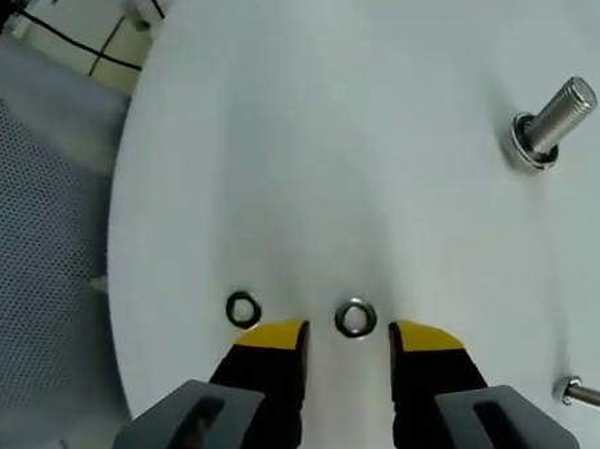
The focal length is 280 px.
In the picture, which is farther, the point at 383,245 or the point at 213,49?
the point at 213,49

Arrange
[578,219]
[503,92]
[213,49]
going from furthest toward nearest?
[213,49]
[503,92]
[578,219]

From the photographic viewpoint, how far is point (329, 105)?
0.503ft

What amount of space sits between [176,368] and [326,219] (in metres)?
0.12

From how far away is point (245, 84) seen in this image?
0.549ft

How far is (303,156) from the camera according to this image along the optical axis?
148mm

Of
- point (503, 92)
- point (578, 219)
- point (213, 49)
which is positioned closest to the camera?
point (578, 219)

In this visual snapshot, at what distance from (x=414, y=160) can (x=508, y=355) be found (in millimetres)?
119

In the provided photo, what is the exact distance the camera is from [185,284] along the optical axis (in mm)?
141

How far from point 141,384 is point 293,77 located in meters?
0.21

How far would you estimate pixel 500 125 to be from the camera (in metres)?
0.13

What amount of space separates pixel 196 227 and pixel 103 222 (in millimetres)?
84

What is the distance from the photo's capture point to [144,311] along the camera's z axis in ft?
0.46

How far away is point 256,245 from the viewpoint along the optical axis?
14.0cm

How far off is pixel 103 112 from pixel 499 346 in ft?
1.02

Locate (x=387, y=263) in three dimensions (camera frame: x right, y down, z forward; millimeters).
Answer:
(41, 19, 128)

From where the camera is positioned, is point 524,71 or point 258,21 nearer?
point 524,71

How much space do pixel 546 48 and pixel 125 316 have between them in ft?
1.28

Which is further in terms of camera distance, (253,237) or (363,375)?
(253,237)

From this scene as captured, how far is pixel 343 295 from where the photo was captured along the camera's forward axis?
12.8 centimetres

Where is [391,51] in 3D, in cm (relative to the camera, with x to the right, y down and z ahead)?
(5.9, -11.7, 15.8)

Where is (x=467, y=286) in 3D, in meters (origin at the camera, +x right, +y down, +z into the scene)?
(0.080, 0.032, 0.118)

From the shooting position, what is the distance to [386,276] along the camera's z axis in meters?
0.13
